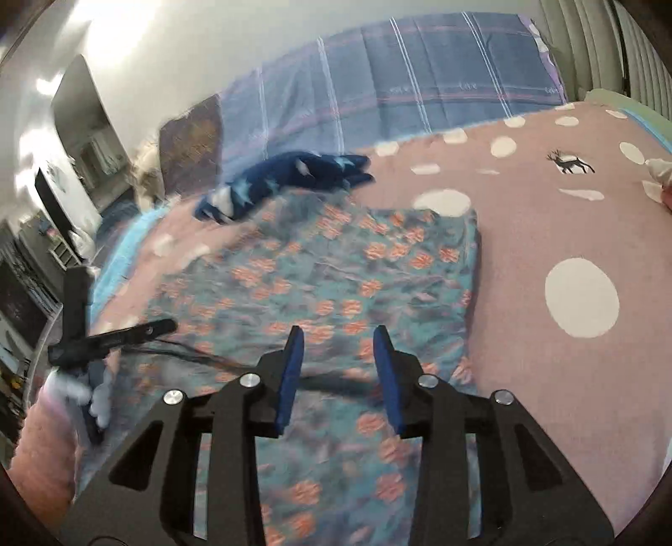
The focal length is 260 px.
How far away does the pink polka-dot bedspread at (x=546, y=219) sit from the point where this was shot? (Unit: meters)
That's 0.185 meters.
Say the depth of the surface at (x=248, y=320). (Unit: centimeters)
Somewhere near 23.6 centimeters.
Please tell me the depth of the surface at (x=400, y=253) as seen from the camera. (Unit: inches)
Maybe 9.0 inches.
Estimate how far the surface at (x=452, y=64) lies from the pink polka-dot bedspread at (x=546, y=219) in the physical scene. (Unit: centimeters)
The distance is about 83.6 centimeters.
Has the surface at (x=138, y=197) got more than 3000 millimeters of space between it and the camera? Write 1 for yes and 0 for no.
0
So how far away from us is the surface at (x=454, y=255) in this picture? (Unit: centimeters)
Looks like 19.8 centimeters.
